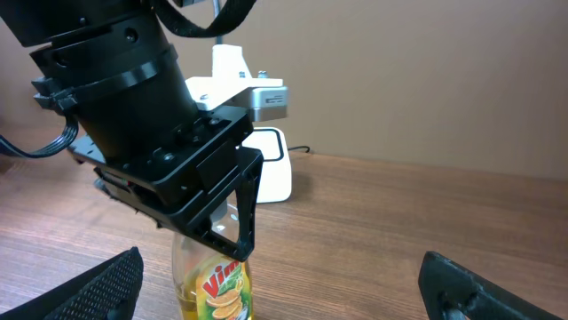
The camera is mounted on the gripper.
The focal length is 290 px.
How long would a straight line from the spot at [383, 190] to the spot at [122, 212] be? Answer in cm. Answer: 43.1 centimeters
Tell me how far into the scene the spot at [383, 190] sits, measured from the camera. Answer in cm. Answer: 50.3 centimeters
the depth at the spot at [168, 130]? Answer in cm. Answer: 14.2 centimeters
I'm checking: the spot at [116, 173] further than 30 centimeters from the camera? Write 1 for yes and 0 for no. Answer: 0
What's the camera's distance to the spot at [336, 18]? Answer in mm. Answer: 521 millimeters
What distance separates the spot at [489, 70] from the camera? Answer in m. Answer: 0.496 meters
